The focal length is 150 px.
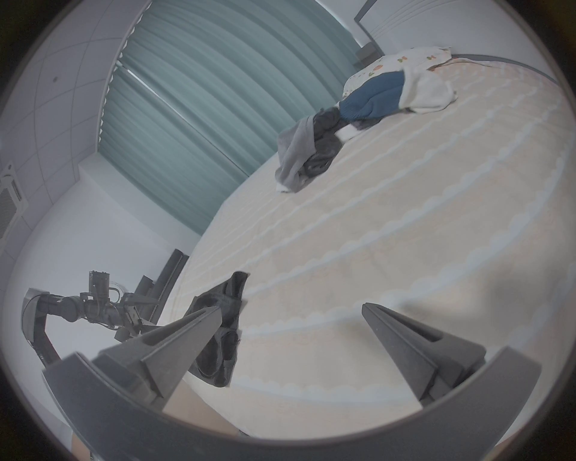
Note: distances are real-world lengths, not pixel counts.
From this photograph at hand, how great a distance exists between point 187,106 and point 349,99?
1.725 metres

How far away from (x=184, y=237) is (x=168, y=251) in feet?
1.199

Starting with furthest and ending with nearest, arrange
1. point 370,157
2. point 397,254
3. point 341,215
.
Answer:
point 370,157
point 341,215
point 397,254

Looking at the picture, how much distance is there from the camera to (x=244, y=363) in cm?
17.8

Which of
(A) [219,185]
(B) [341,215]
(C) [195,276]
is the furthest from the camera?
(A) [219,185]

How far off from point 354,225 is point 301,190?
22.0cm

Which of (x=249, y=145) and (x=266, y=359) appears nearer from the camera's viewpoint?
(x=266, y=359)

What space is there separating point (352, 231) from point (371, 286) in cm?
8.1

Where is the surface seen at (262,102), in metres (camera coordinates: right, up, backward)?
(-0.231, 1.168, -1.160)

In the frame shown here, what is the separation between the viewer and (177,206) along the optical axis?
216.1cm

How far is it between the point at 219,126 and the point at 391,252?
179.6 cm

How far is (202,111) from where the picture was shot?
1.208m

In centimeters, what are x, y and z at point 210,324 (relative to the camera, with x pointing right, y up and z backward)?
(-4.5, -5.4, -7.6)

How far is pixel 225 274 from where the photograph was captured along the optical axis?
1.343ft

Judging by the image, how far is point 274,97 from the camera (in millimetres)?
1124

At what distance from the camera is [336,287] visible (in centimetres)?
16.6

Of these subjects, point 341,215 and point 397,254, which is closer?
point 397,254

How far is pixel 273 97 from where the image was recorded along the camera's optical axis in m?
1.127

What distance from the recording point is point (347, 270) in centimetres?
17.0

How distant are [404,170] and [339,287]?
19.1cm

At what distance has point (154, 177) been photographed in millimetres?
1802

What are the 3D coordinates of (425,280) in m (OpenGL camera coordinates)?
(0.119, -0.043, -0.104)
